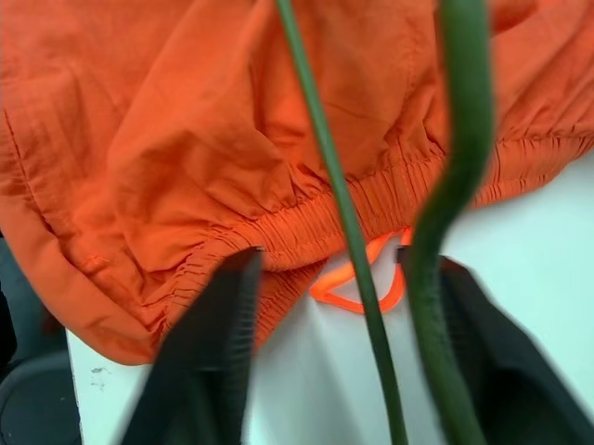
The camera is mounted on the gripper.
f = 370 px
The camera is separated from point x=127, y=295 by 12.9 centimeters.
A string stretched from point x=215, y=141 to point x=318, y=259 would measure 5.5 centimeters.
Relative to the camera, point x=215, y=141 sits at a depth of 12.5 centimeters.
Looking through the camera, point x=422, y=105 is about 12.7 centimeters away.
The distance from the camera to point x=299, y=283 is 13.6 centimeters.
